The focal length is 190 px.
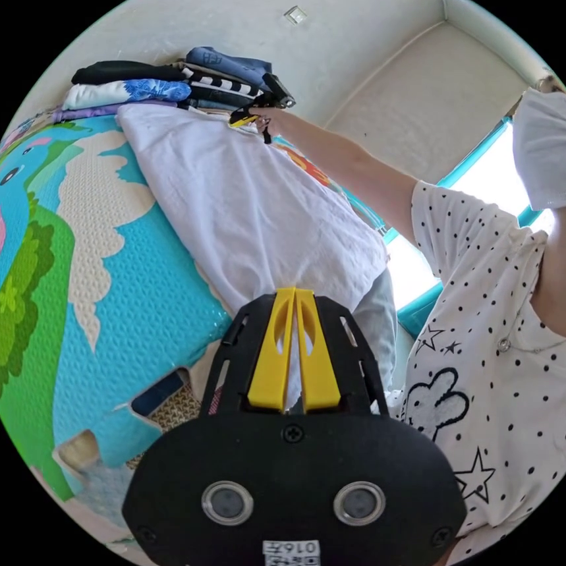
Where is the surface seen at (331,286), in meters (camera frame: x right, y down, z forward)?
(0.062, 0.004, 0.232)

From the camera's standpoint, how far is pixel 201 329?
0.126 meters

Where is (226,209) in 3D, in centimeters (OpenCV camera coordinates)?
(-6.5, -8.4, 19.9)

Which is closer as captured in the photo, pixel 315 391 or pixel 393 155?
pixel 315 391

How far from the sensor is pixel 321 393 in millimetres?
61

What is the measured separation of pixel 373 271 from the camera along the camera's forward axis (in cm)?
32.6

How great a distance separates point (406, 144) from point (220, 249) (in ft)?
6.197

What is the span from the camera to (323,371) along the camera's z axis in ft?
0.224

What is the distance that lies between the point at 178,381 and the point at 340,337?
12.0cm

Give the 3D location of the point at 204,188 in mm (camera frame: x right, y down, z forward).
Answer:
(-95, -112, 194)

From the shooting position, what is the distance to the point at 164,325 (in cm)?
11.3

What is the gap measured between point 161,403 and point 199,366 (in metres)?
0.045

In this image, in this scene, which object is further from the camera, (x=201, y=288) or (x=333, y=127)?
(x=333, y=127)

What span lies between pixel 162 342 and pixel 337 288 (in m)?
0.204

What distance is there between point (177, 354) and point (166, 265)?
0.072 meters

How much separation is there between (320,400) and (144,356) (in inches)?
4.31

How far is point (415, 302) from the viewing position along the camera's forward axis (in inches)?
66.59

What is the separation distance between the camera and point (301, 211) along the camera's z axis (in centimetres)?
28.3

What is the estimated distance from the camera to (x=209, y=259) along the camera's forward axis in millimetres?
150

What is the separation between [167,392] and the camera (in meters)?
0.107

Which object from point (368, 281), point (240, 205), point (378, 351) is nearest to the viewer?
point (240, 205)

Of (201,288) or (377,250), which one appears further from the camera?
(377,250)

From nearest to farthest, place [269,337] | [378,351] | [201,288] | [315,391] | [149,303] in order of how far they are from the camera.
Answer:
[315,391], [269,337], [149,303], [201,288], [378,351]
